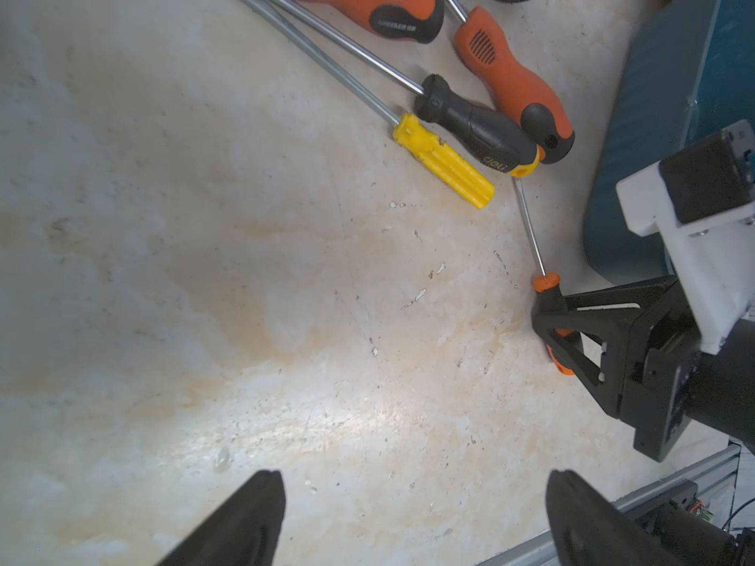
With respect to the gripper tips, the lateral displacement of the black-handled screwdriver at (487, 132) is 4.8 centimetres to the right.
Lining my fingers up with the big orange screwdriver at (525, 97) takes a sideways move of 7.3 centimetres to the right.
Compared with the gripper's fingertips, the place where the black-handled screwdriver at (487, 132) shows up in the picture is higher.
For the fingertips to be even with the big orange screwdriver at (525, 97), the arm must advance 15.9 centimetres.
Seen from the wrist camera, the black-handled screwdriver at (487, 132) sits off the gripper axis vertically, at 8.5 centimetres up.
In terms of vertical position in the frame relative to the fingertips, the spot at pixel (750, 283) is further up.
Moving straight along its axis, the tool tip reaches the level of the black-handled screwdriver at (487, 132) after 13.9 centimetres.
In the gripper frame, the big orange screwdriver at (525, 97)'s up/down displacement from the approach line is 10.2 centimetres up.
